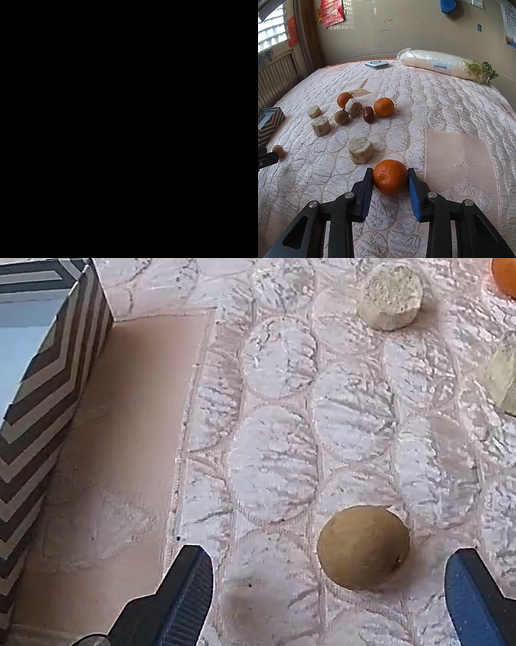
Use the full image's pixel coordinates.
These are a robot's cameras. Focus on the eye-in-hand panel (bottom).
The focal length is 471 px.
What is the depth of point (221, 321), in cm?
18.9
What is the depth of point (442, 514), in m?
0.149
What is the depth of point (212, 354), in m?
0.179
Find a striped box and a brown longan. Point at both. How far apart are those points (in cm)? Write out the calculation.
Striped box: pixel (43, 374), depth ≈ 13.3 cm
Brown longan: pixel (364, 548), depth ≈ 12.1 cm
Gap in the image plane ≈ 11.4 cm
Depth gap = 13.3 - 12.1 = 1.2 cm
Distance = √(gap in the image plane² + depth gap²) = √(11.4² + 1.2²) = 11.5 cm
